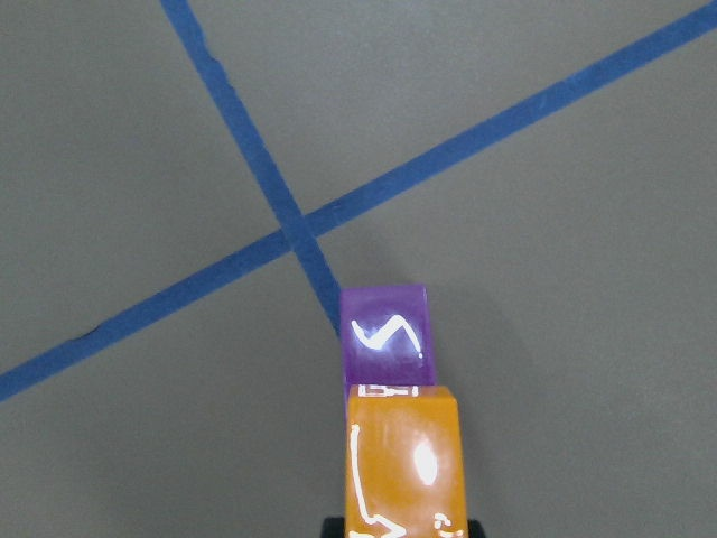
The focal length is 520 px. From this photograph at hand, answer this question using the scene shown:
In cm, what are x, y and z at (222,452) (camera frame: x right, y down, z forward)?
(-5.5, 7.4, 20.7)

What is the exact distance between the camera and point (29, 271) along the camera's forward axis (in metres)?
0.21

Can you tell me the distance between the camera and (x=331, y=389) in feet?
0.68

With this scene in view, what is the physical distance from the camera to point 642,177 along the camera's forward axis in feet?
0.66

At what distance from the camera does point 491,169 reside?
0.671 ft

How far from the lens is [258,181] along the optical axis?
210mm

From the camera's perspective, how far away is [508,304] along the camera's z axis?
20.2cm

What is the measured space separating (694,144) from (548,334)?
0.09m

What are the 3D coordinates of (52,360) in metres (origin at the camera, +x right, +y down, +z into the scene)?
(-0.127, 0.038, 0.213)

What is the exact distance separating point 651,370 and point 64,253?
239mm

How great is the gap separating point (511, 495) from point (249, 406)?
4.25 inches

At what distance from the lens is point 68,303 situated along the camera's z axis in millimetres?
213

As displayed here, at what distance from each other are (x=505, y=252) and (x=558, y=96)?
65 millimetres

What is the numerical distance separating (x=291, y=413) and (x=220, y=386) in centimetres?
3.1

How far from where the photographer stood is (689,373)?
197 mm

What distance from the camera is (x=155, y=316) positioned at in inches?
8.30

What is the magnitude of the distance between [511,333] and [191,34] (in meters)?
0.18

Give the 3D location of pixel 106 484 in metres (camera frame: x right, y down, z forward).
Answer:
(-0.103, 0.088, 0.210)
